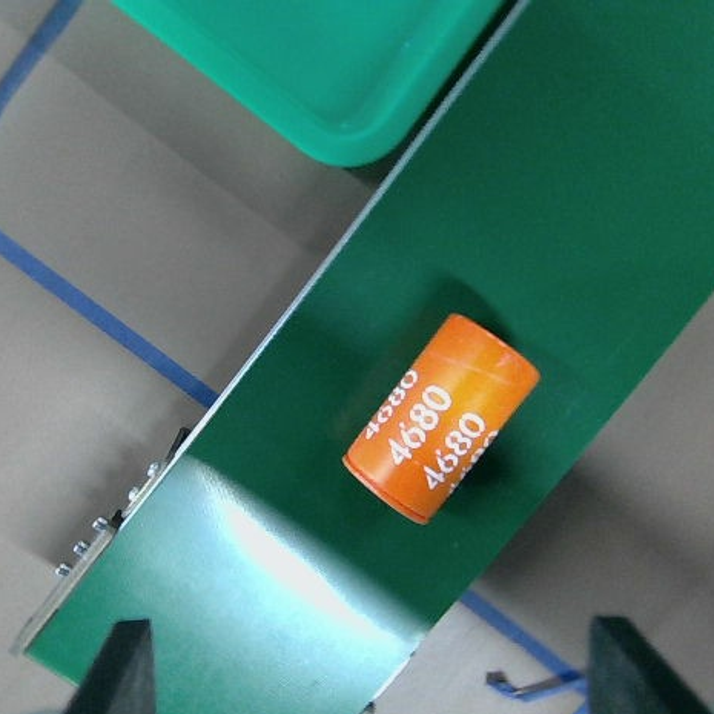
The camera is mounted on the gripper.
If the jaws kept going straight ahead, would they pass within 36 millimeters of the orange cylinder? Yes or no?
no
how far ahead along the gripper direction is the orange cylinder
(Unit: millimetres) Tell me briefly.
138 millimeters in the pointing direction.
